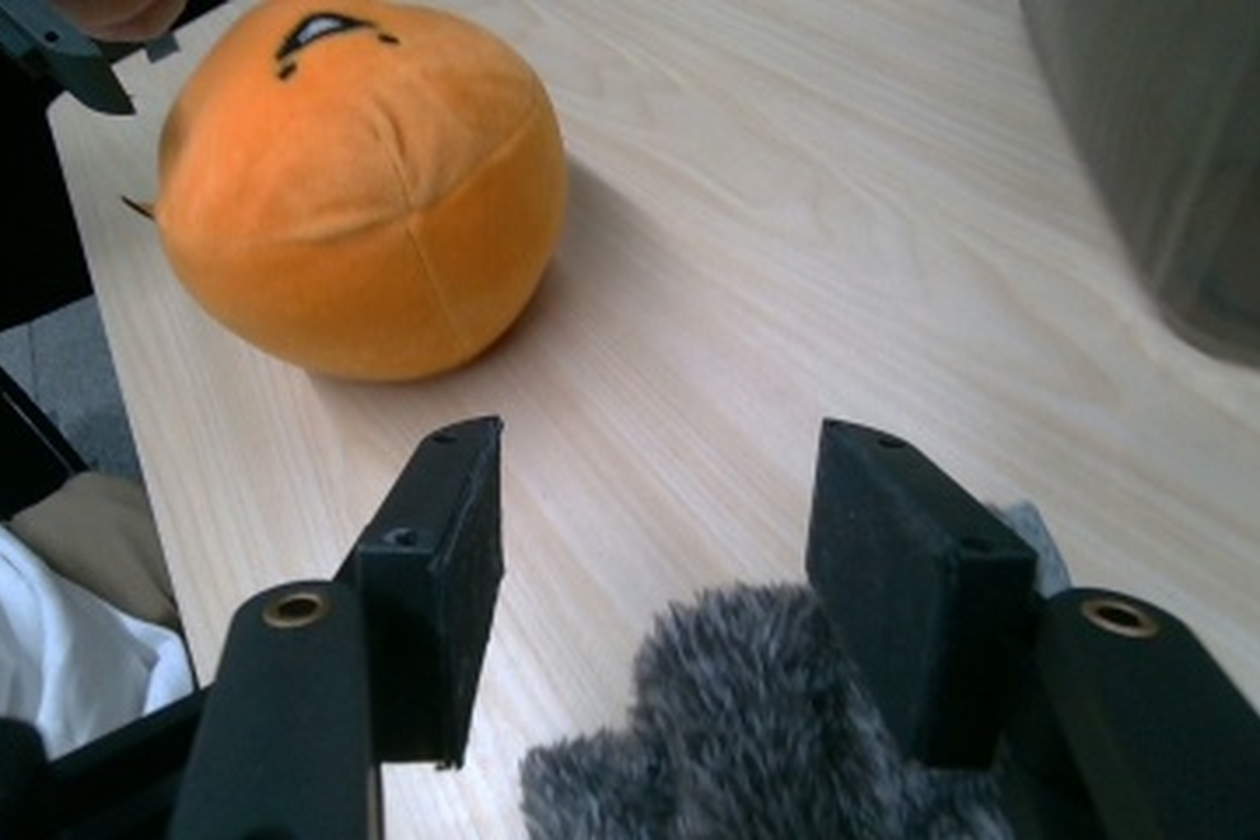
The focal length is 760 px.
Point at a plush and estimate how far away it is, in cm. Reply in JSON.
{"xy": [358, 211], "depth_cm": 18.4}
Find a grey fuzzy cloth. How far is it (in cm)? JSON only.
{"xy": [722, 757], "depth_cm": 15.0}
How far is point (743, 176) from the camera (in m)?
0.28
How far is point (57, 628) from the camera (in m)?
0.32
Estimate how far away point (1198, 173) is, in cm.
17.3
